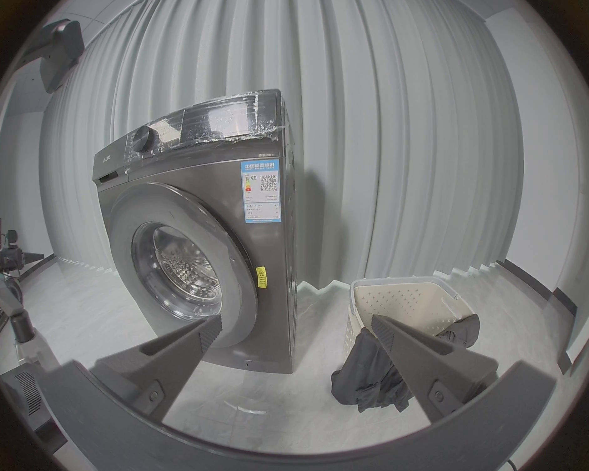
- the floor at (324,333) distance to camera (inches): 27.1
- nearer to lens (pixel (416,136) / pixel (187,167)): pixel (187,167)
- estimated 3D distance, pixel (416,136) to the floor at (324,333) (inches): 45.3
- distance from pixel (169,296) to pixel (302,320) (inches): 24.0
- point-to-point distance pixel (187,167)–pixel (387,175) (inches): 35.1
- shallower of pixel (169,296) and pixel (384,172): pixel (169,296)
